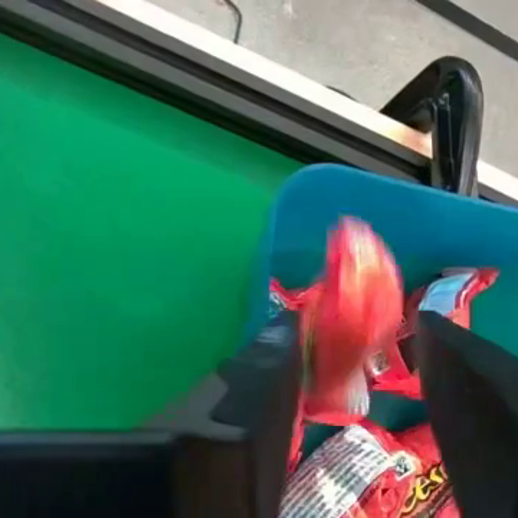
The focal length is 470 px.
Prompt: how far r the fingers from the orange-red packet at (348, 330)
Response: ~1.4 cm

